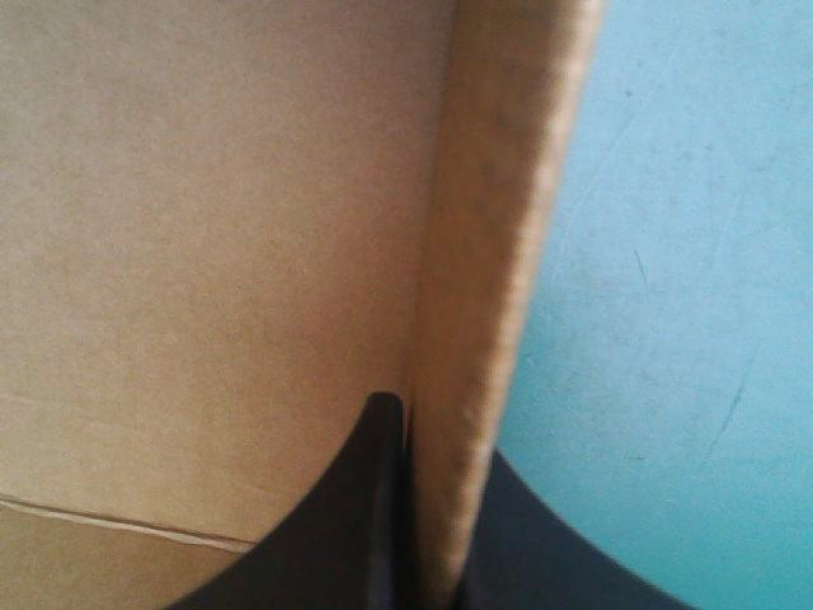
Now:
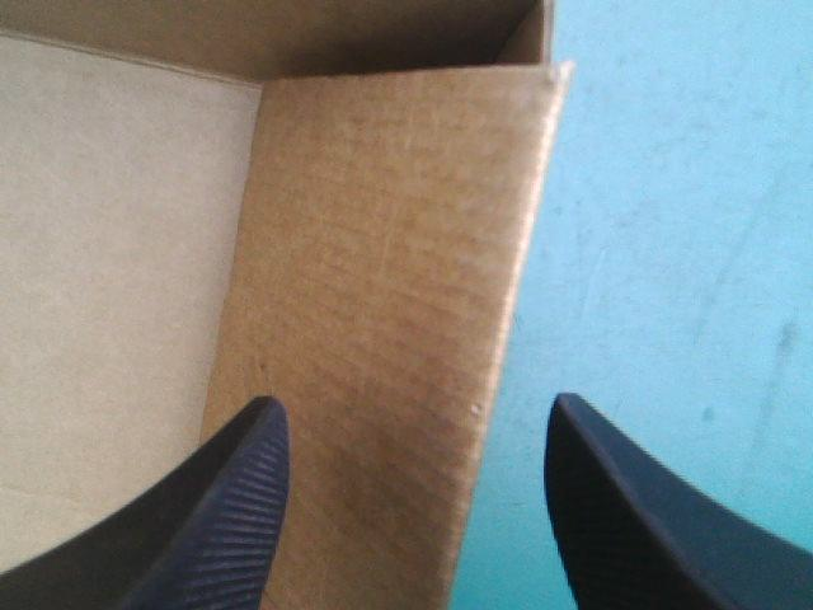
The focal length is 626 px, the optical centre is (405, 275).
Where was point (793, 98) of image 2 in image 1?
out of view
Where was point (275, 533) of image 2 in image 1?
on the gripper
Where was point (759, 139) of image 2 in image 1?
out of view
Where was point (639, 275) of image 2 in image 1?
[776, 223]
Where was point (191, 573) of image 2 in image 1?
on the gripper
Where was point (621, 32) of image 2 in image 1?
out of view
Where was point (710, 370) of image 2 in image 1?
out of view
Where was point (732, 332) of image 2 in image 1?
out of view
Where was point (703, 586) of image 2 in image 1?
on the gripper
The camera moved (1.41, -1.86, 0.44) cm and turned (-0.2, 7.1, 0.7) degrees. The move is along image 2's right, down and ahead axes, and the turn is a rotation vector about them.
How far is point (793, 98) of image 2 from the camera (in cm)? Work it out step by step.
Match in image 1: out of view, so can't triangulate
Depth ≈ 21.1 cm
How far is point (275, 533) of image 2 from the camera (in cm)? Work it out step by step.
Match in image 1: it moves with the camera, so can't triangulate
Depth ≈ 11.2 cm
